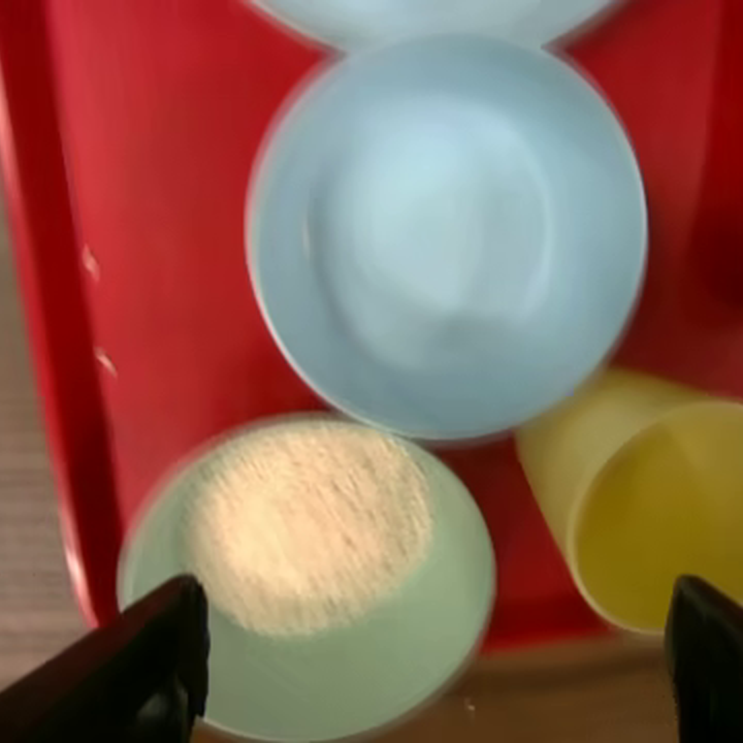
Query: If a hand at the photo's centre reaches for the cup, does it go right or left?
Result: right
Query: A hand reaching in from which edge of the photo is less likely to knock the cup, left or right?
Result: left
